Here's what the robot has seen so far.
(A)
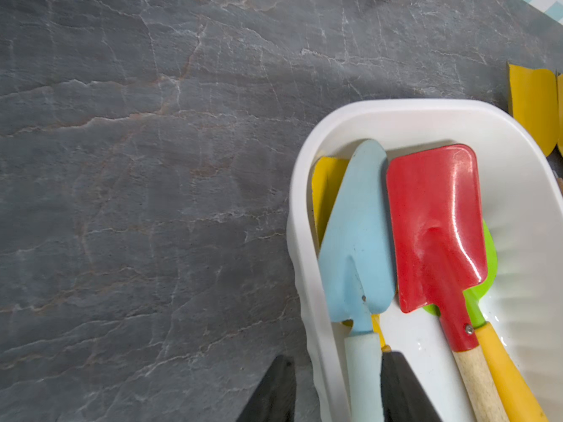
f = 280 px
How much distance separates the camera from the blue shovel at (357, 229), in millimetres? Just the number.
148
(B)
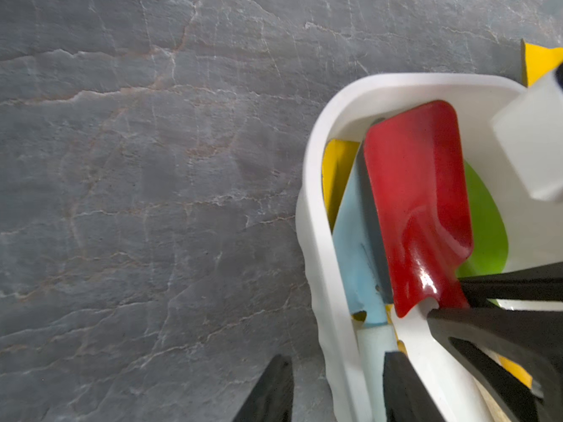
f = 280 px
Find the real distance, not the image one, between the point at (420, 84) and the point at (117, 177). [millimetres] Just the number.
152
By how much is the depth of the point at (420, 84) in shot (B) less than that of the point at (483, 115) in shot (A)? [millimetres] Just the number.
23
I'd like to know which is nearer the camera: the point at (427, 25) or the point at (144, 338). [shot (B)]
point at (144, 338)
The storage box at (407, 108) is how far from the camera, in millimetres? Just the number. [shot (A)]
138
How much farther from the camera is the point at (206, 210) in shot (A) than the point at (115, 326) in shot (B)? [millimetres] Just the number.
29
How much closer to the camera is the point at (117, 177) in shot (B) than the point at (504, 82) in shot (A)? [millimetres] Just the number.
109
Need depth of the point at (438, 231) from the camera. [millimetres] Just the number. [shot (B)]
134
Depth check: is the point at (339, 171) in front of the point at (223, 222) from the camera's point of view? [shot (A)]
Yes
